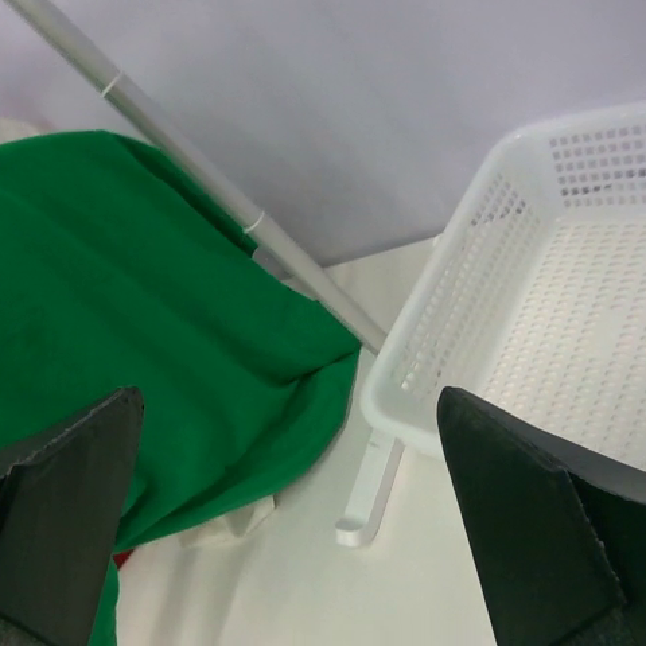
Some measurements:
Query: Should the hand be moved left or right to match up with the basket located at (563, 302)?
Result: Right for the basket located at (563, 302).
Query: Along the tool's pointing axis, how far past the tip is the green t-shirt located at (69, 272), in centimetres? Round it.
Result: Around 22 cm to go.
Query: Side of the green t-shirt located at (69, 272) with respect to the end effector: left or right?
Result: It's left for the green t-shirt located at (69, 272).
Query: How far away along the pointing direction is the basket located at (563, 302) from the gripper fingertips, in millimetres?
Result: 257 mm from the fingertips.
